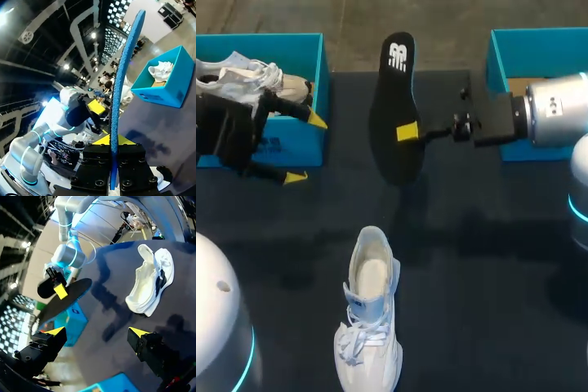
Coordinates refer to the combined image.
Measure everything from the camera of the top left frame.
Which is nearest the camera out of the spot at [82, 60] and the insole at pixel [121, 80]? insole at pixel [121, 80]
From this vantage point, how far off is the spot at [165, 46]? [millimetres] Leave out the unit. 2560
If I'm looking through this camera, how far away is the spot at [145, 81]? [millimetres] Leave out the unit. 628
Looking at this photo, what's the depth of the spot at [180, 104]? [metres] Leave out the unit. 0.277
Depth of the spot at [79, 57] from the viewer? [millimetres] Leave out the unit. 6994
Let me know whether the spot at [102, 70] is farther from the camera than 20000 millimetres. no
